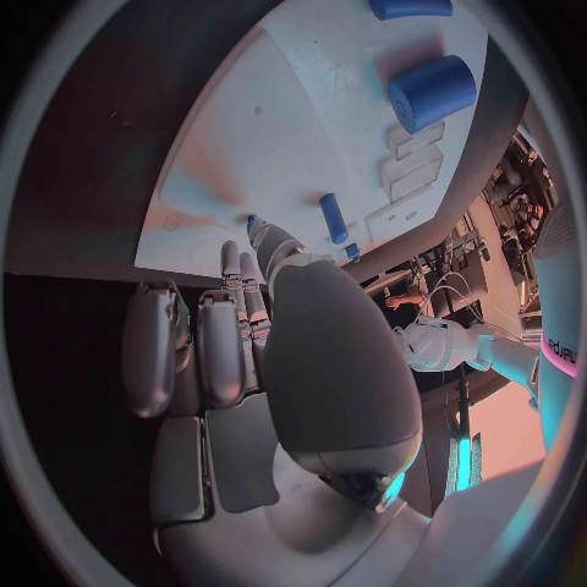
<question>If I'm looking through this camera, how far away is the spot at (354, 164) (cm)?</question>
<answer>~13.1 cm</answer>
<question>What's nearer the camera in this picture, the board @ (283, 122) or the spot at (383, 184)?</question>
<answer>the board @ (283, 122)</answer>
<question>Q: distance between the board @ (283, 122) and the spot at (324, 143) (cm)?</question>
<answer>~3.8 cm</answer>
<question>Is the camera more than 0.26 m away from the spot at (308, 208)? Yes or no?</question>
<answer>no</answer>
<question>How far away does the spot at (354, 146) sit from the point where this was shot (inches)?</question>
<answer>~4.4 in</answer>
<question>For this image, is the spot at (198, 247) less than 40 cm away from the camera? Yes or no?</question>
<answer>yes</answer>
